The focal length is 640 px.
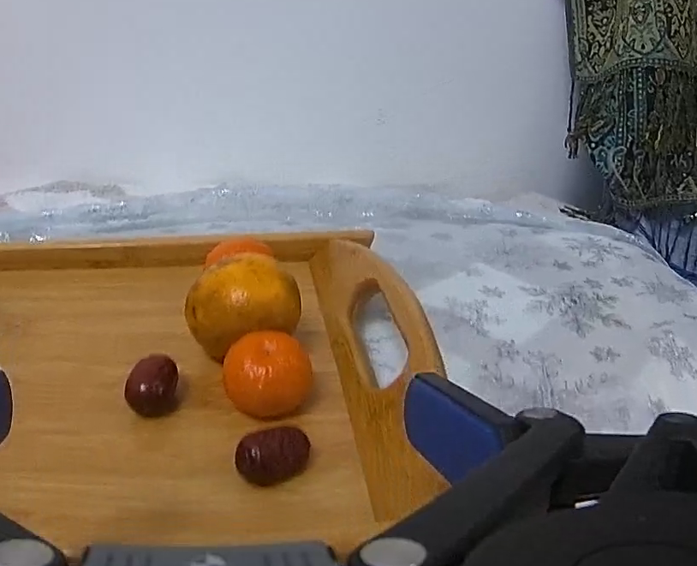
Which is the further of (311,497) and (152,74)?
(152,74)

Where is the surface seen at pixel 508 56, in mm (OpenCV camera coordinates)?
(191, -250, 685)

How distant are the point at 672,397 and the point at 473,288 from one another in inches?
5.96

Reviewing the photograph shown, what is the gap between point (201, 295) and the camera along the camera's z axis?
277mm

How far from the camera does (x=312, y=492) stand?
0.735 feet

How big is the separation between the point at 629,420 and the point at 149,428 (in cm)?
21.8

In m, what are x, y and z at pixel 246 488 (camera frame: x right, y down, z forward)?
(-0.035, 0.076, 0.224)

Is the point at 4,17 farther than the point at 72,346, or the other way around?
the point at 4,17

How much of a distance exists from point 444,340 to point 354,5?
0.44 metres

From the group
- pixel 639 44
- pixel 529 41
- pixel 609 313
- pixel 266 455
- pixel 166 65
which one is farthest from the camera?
pixel 529 41

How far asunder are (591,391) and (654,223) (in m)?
0.39

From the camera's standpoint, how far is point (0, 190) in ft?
2.13

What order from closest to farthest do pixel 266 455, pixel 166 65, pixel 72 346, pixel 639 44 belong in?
pixel 266 455
pixel 72 346
pixel 639 44
pixel 166 65

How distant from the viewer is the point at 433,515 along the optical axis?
2.77 inches

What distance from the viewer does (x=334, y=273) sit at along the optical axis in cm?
36.4

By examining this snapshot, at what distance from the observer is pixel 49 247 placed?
37.1 cm

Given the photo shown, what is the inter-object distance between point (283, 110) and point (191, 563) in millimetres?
651

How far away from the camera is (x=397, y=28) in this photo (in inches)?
25.73

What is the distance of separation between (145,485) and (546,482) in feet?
0.58

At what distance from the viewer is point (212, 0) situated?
609mm

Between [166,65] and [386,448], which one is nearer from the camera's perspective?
[386,448]

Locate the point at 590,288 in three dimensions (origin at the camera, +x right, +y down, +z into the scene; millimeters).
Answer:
(166, 7, 415)

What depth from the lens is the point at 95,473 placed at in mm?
221
